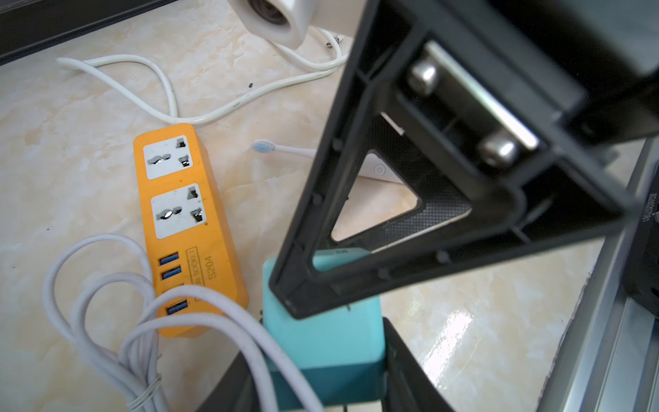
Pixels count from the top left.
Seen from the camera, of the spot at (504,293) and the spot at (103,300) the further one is the spot at (504,293).
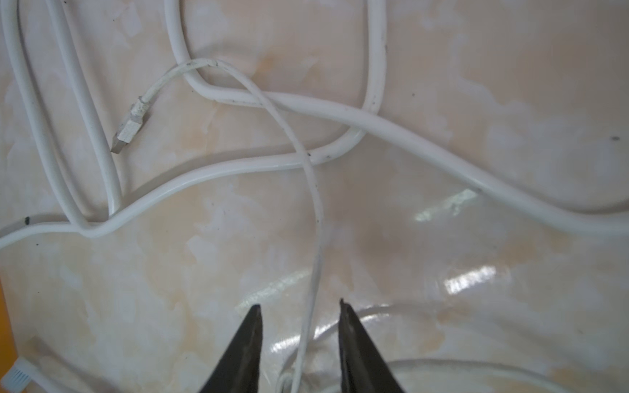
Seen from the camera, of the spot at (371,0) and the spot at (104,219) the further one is the spot at (104,219).
